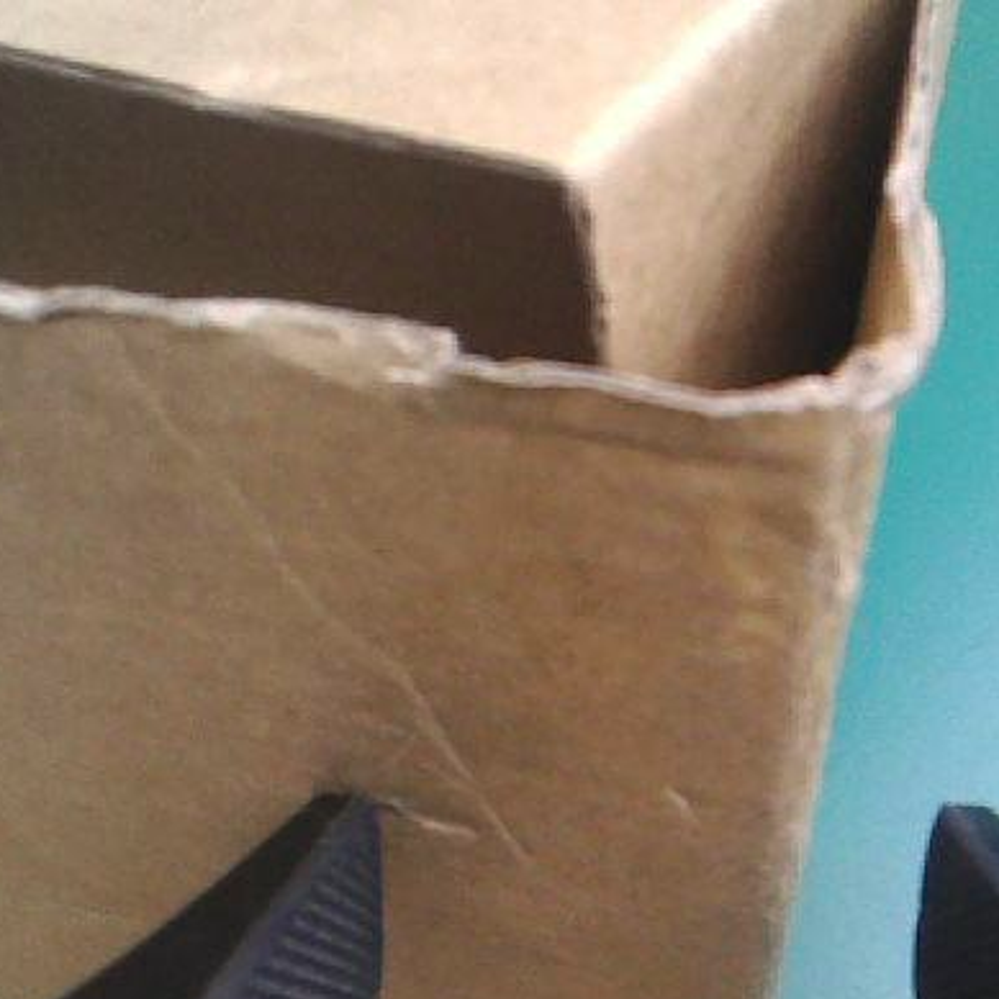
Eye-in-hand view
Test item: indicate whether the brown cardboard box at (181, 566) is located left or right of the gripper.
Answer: Left, as far as I can tell.
